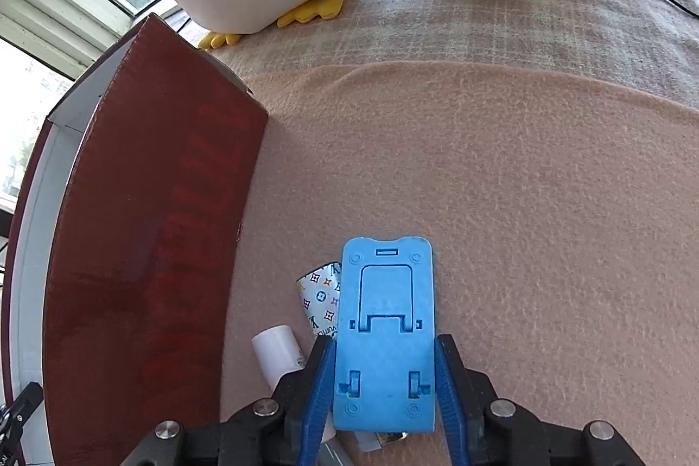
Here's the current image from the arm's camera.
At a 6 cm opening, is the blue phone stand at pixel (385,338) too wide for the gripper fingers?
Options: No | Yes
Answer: No
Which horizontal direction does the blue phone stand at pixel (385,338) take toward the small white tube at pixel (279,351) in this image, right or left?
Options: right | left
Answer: left
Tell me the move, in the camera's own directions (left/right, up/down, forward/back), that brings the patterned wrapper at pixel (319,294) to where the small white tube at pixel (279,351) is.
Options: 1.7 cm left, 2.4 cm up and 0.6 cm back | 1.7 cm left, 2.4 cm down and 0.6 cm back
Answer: 1.7 cm left, 2.4 cm down and 0.6 cm back
